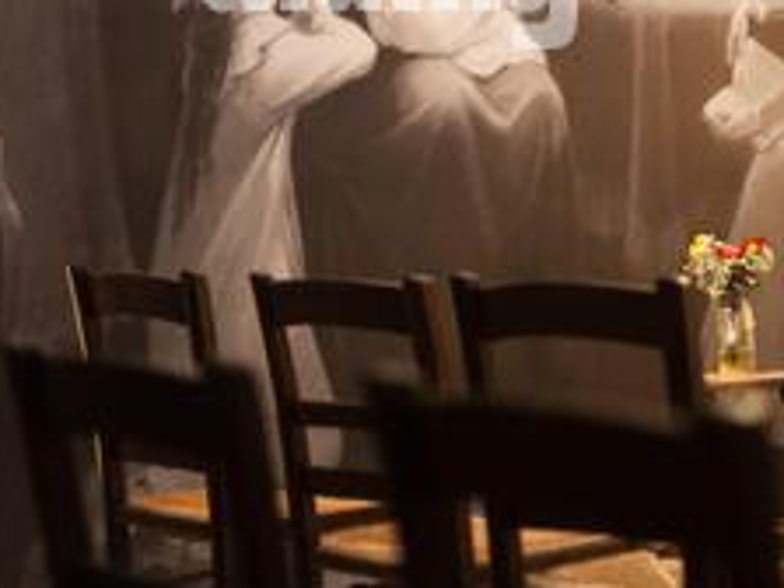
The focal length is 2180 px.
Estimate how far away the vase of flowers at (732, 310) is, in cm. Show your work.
Endpoints: (743, 239), (719, 369)
Actual size ≈ 35.5 cm
Size in the image = sqrt((743 - 719)^2 + (369 - 239)^2) = 132 px
Depth = focal length * actual size / size in the image = 2180 * 35.5 / 132 = 586.3 cm
